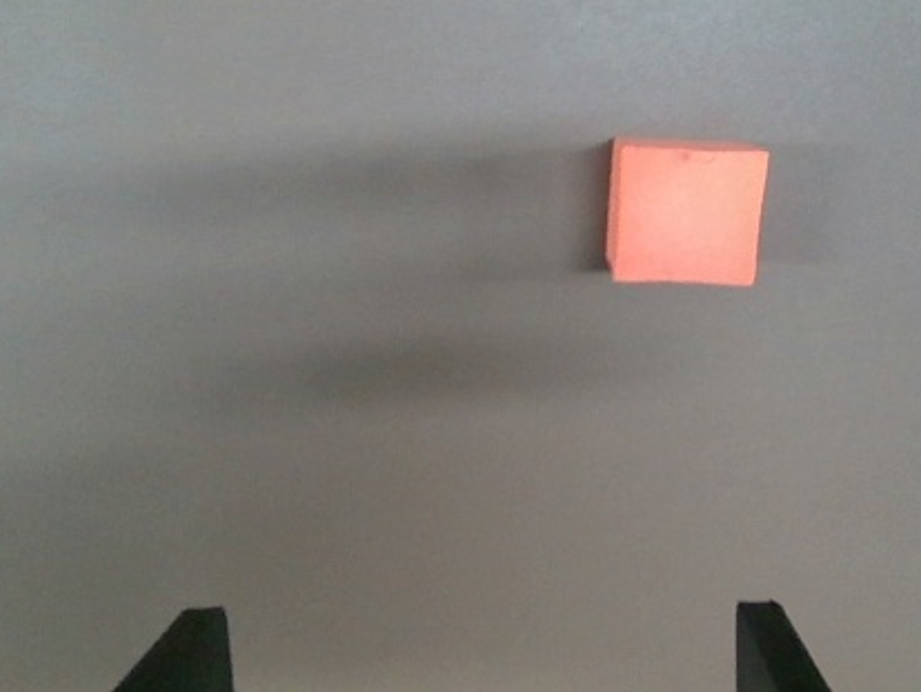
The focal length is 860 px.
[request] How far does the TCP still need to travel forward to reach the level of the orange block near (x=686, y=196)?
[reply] 22.2 cm
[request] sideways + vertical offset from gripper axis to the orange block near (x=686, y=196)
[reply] right: 7.6 cm and up: 8.2 cm
